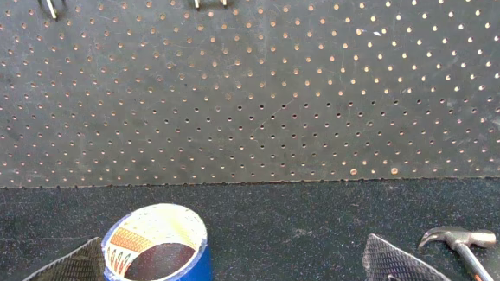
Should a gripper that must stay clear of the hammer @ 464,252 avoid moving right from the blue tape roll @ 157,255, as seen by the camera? Yes.
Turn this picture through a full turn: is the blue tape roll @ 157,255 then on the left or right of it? Left.
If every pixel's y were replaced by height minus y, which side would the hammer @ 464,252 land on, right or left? Right.
